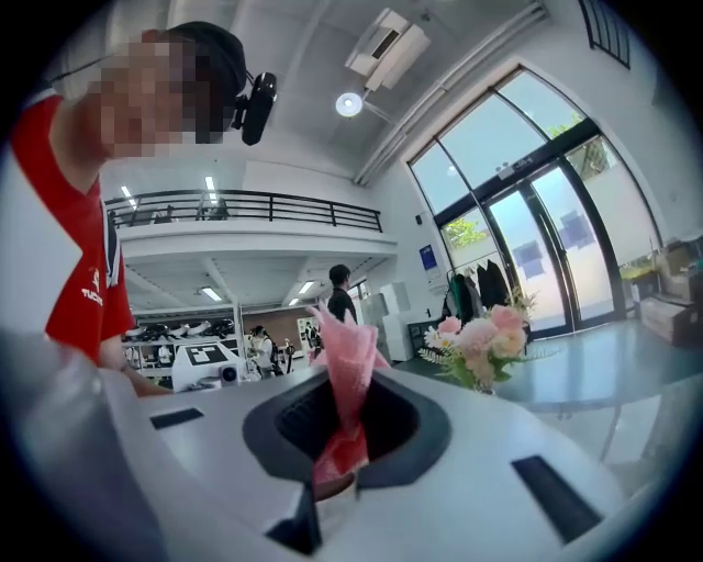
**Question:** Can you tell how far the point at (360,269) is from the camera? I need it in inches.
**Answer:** 189.7 in

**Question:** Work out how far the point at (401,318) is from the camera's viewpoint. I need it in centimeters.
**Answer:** 329.9 cm

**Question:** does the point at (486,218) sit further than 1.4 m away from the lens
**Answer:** yes

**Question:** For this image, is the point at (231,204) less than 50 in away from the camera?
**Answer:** no

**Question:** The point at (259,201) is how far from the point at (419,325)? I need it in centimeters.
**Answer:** 391.7 cm

